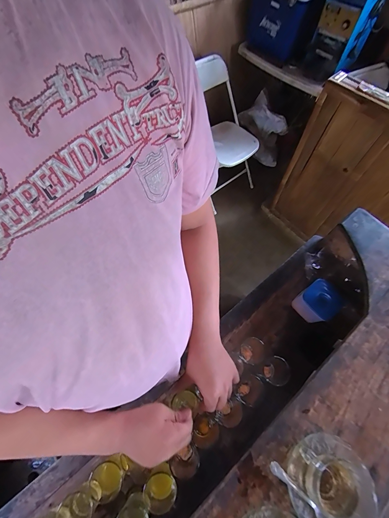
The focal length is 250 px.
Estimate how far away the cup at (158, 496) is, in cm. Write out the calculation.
Edge pixels: (160, 472), (160, 515)
True size ≈ 8.8 cm
Size in the image = 515 − 472 = 43 px
Depth = focal length × true size / size in the image = 250 × 8.8 / 43 = 51.2 cm
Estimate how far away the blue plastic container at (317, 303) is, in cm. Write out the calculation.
Edge pixels: (302, 317), (335, 288)
True size ≈ 11.7 cm
Size in the image = √((335 − 302)² + (317 − 288)²) = 44 px
Depth = focal length × true size / size in the image = 250 × 11.7 / 44 = 66.5 cm
